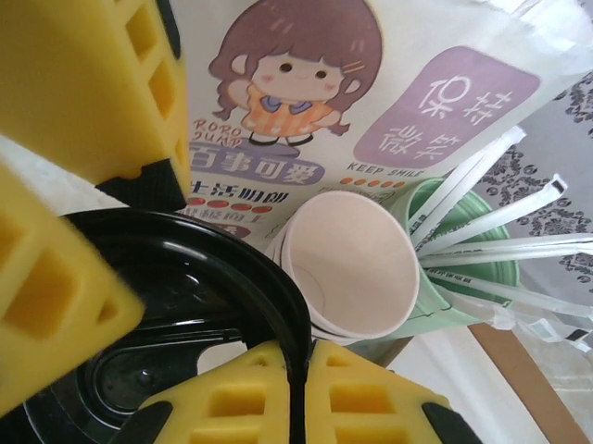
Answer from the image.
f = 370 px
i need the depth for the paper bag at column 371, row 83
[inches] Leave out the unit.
6.7
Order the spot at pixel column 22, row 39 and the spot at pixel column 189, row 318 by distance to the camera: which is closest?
spot at pixel column 22, row 39
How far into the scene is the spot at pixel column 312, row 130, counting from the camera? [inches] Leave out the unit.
7.8
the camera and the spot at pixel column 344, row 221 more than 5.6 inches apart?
Yes.
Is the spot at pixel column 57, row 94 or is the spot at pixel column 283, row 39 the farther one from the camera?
spot at pixel column 283, row 39
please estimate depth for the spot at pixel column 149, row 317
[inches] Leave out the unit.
4.0
